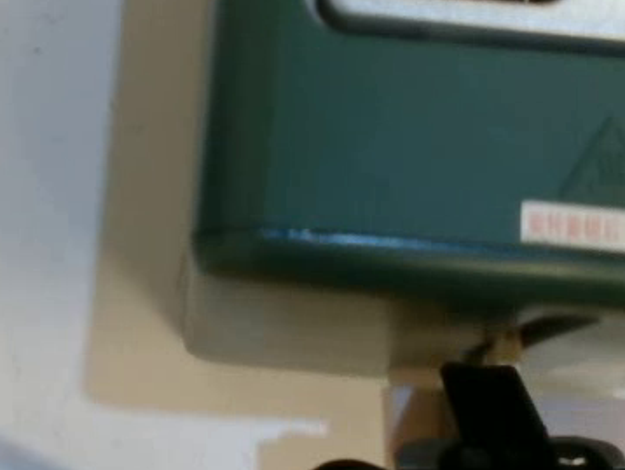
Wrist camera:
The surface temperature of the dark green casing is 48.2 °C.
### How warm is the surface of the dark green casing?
The surface of the dark green casing is at 48.2 °C.

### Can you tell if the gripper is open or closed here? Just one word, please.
Unclear

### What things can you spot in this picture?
There is a dark green appliance with a metal-framed top and a small label, a pale surface with a shadow on it, and some black gripper parts at the bottom edge.

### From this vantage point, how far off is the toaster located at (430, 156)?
Roughly 0.160 metres.

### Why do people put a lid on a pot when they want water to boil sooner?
A lid traps heat and steam, so the water warms up faster.

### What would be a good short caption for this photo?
Wrist-camera close-up of a dark green appliance

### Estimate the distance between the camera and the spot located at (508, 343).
Roughly 0.195 metres.

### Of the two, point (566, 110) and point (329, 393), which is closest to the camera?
Point (566, 110).

